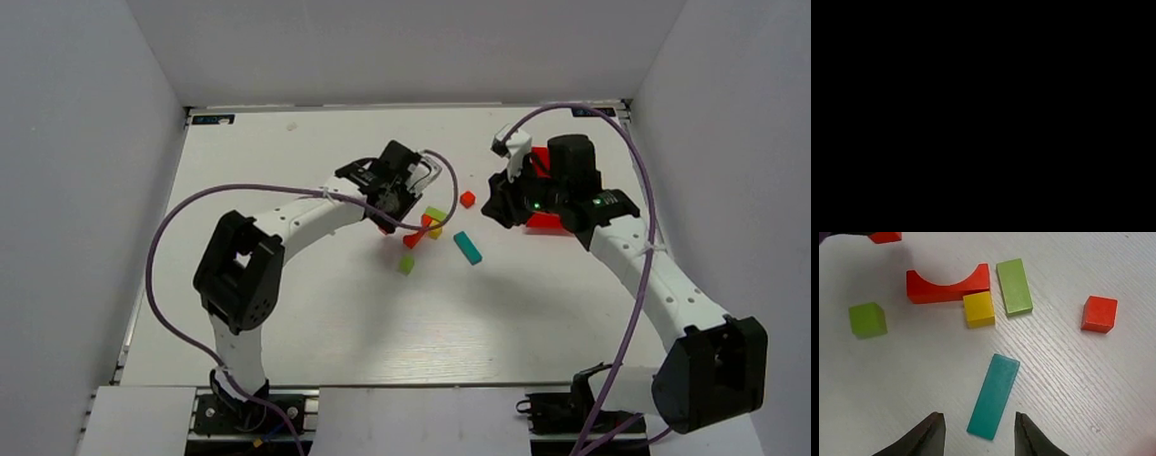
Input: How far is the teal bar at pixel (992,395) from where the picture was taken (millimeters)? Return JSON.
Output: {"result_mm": 324}
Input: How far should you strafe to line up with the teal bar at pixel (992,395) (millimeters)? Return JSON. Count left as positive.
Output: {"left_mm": -4}
